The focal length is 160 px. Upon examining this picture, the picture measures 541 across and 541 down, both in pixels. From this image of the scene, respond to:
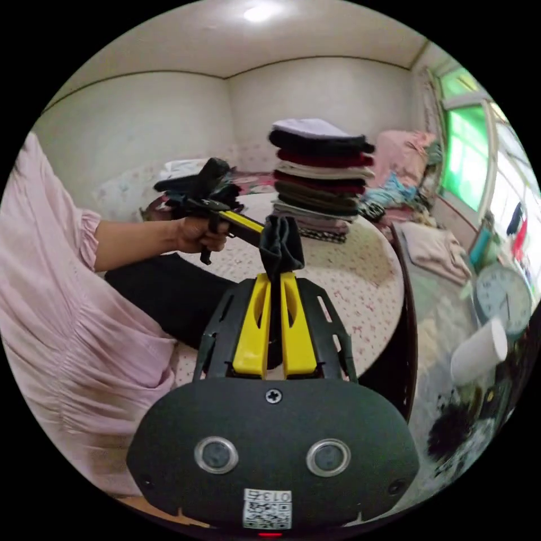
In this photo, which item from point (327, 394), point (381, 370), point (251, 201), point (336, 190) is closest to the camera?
point (327, 394)

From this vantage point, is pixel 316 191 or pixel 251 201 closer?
pixel 316 191

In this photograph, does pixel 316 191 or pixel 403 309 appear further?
pixel 316 191

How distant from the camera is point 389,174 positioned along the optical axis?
1535 mm

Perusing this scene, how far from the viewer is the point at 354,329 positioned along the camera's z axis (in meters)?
0.461

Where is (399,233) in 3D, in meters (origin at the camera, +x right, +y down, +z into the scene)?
(0.812, -0.258, 0.766)

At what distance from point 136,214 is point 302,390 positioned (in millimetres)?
3082

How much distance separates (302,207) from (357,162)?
0.348m

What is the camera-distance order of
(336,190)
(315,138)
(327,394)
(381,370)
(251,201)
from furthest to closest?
(251,201)
(336,190)
(315,138)
(381,370)
(327,394)

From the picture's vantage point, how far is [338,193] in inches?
25.57

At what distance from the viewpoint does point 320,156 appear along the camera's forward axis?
54.1cm

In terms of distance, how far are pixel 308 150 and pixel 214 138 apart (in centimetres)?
333.7

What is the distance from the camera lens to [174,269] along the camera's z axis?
70.5 centimetres

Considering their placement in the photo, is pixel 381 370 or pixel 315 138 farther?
pixel 315 138

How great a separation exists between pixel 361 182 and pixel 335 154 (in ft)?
0.604

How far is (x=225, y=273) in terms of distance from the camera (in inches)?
27.63

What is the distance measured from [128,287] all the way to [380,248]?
4.596 ft

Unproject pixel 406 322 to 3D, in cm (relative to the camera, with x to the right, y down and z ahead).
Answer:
(52.4, 18.1, 45.3)

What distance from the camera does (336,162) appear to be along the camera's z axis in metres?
0.538

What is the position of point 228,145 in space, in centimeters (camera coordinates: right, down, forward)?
(-91.3, -294.5, 280.8)

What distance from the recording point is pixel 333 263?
69.4cm

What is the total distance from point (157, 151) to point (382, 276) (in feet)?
11.075

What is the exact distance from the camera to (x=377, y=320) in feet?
1.538
